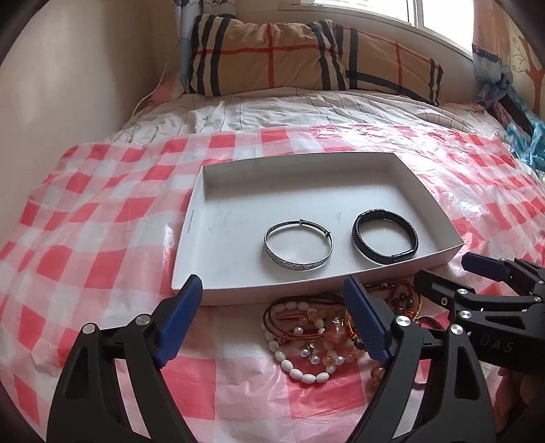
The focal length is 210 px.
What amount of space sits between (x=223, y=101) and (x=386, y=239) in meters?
0.706

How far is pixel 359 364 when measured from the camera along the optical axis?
123 mm

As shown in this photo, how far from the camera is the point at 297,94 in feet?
2.201

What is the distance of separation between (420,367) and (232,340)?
16.2 cm

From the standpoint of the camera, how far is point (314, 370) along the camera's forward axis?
0.125m

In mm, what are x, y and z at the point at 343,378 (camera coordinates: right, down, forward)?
(54, 117, 117)

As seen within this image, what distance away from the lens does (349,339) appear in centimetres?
13.7

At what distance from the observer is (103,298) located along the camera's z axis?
0.498 feet

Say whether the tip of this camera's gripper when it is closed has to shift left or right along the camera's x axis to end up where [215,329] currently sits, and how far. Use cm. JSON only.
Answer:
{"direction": "left", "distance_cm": 4.6}

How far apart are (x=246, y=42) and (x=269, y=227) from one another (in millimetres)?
777

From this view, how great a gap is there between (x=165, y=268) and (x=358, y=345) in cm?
18.5

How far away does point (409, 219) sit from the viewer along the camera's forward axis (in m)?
0.226

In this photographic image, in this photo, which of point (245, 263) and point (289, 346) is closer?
point (289, 346)

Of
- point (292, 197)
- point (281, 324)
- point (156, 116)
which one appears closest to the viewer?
point (281, 324)

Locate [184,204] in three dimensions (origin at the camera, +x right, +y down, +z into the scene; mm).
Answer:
(-111, -21, 255)

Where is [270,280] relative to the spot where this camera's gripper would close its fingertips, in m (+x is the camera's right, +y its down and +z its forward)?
(0.000, 0.020, 0.057)

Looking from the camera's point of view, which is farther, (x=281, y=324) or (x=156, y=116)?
(x=156, y=116)

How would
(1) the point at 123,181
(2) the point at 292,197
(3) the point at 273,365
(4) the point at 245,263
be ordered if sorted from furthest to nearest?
(1) the point at 123,181 → (2) the point at 292,197 → (4) the point at 245,263 → (3) the point at 273,365

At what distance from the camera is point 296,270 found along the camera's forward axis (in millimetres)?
193

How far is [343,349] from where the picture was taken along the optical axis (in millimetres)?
133

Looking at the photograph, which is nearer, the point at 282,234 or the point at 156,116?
the point at 282,234

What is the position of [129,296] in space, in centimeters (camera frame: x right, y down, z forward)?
(-13.4, 7.1, 15.7)

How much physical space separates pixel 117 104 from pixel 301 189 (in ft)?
2.814

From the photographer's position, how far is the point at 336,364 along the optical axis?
0.405 ft

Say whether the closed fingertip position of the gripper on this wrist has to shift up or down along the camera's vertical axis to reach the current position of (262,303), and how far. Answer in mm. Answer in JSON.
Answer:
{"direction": "down", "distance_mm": 36}

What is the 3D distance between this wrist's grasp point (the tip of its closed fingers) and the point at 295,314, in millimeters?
51

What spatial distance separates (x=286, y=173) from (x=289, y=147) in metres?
0.122
